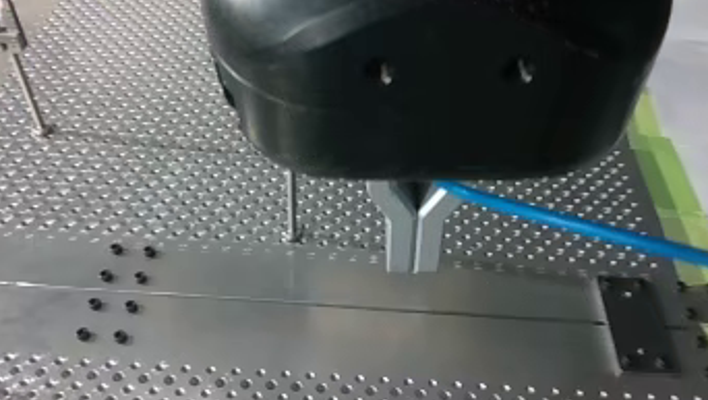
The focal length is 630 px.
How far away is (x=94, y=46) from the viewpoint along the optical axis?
2.628 feet

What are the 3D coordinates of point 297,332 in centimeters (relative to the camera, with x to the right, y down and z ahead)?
(-4.9, 11.4, 53.8)

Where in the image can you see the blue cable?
(593, 229)

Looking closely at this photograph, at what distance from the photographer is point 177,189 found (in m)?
0.643

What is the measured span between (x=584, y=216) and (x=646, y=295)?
10.4cm

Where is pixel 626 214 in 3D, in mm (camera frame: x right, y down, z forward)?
(284, 15, 654)

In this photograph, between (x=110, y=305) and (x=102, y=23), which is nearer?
(x=110, y=305)

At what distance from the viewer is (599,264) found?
606mm

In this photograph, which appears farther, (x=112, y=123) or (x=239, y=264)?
(x=112, y=123)

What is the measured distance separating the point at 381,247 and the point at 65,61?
46.5 centimetres

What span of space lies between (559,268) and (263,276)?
282mm

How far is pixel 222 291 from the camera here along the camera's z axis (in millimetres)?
561

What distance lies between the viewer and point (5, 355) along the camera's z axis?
507 millimetres

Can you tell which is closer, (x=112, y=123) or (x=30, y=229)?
(x=30, y=229)

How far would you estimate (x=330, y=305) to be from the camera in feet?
1.835

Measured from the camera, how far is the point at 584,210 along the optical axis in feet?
2.147

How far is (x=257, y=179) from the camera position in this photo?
2.166ft

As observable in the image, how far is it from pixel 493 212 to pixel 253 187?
249 millimetres
